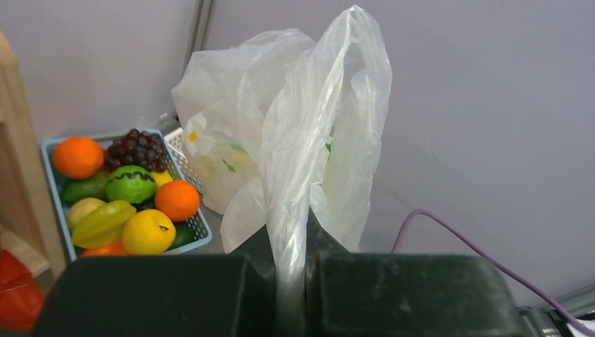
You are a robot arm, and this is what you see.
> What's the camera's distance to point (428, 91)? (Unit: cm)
57.3 cm
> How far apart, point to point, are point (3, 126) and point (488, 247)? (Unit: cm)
81.4 cm
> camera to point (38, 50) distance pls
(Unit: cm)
43.2 cm
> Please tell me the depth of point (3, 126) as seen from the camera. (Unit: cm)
19.1 cm
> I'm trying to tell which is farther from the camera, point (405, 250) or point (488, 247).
Point (405, 250)
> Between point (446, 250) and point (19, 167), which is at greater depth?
Point (446, 250)
